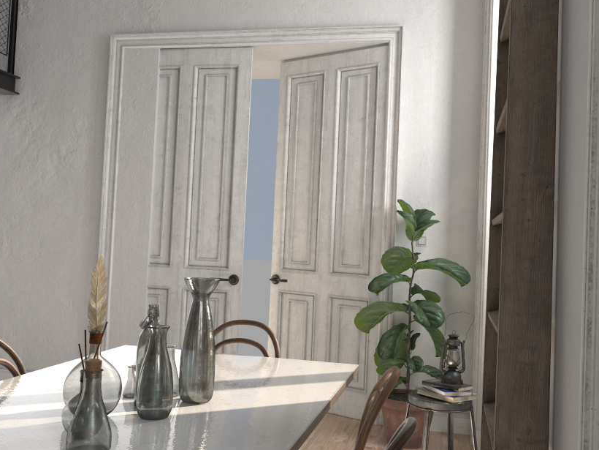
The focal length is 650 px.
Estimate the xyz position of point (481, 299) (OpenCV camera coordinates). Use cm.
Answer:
(120, 49, 426)

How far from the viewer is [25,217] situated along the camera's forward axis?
5470 millimetres

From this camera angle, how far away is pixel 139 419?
181 cm

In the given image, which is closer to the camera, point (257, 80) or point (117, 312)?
point (117, 312)

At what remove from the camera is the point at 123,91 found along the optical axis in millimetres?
5307

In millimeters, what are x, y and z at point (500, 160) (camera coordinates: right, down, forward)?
(561, -180, 1804)

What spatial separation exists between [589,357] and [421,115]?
409cm

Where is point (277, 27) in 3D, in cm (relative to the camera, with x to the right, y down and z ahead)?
(-17, -153, 503)

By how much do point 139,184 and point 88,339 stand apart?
4.35 ft

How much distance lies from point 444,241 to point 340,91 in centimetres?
145

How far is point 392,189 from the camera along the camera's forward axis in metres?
4.76

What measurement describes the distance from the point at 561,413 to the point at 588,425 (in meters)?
0.44

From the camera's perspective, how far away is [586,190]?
0.82m

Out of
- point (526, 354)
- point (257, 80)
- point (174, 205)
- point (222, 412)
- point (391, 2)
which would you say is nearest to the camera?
point (526, 354)

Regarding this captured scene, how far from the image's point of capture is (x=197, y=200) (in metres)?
5.16

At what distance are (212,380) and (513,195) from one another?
1.13m

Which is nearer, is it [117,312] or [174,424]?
[174,424]

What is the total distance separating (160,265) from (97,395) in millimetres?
3726

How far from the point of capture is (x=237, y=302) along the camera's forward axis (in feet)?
16.5

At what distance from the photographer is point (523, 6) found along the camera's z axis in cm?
137

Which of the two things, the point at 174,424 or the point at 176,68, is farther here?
the point at 176,68

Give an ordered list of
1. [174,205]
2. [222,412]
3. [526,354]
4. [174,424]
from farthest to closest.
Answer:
[174,205] > [222,412] > [174,424] > [526,354]

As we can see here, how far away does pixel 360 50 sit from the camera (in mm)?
4981
